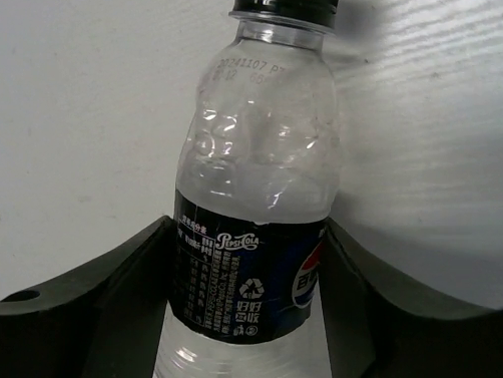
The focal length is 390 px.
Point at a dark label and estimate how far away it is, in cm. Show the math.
Pixel: (244, 273)
Edges: (175, 261), (314, 289)
Apparent span = √((314 − 175)² + (289 − 261)²) = 142 px
Physical span ≈ 4.5 cm
Distance from the camera = focal length × physical span ÷ apparent span = 390 × 4.5 ÷ 142 = 12.4 cm
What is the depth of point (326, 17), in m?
0.106
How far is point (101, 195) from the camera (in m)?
0.222
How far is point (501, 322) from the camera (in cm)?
4.0
